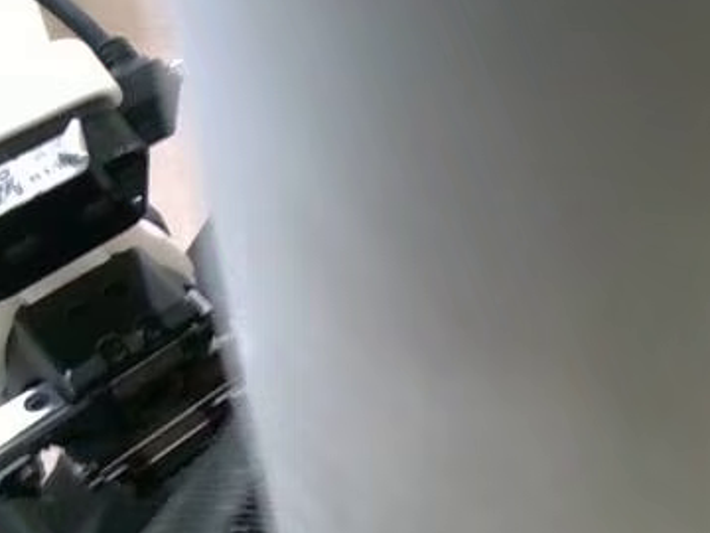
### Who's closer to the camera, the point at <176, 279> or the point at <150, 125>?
the point at <150, 125>

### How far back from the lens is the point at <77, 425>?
about 19.8 cm

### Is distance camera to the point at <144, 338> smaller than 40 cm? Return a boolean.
true

